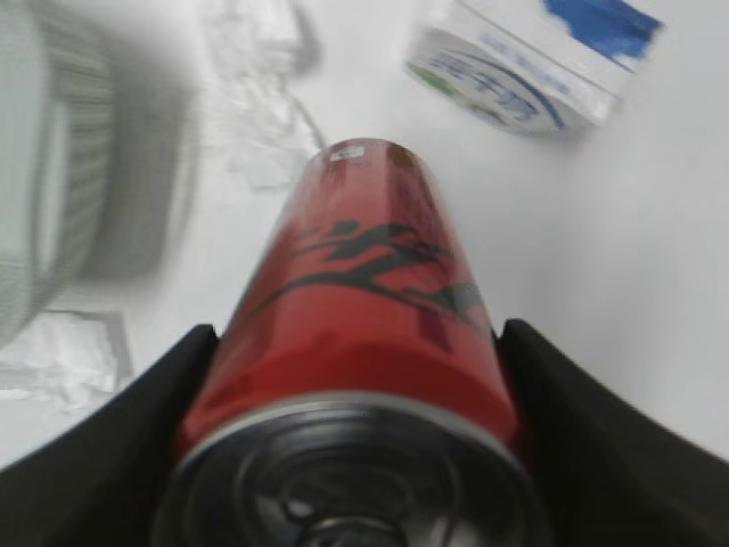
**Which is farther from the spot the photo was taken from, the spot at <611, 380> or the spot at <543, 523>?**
spot at <611, 380>

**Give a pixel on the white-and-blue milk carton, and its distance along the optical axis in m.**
<531, 62>, 0.17 m

